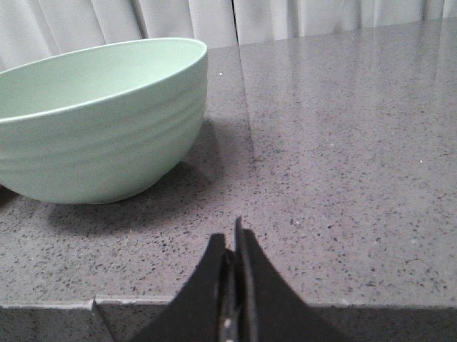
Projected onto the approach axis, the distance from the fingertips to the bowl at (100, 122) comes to 98 mm.
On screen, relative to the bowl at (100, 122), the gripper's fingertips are lower.
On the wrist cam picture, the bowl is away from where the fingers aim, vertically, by 22 mm up.
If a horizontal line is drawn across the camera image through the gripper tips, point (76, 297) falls below it.
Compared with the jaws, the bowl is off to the left.
